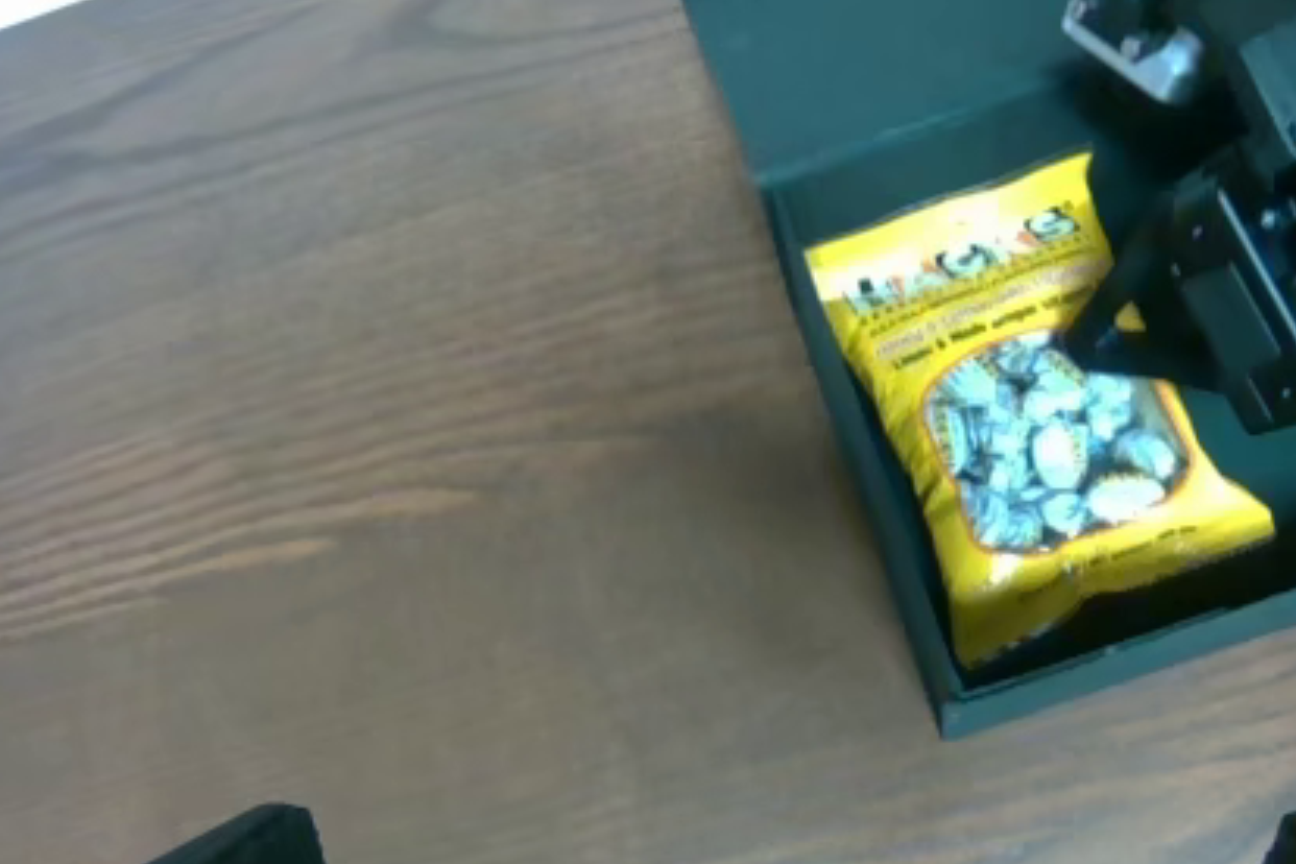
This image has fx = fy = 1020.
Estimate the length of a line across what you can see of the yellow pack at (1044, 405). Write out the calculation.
Real size: about 15.4 cm
Opposite edges: (963, 196), (1116, 590)
Size in pixels = sqrt((1116 - 963)^2 + (590 - 196)^2) = 423 px
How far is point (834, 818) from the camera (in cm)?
34.7
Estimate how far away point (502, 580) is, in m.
0.393
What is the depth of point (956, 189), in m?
0.365
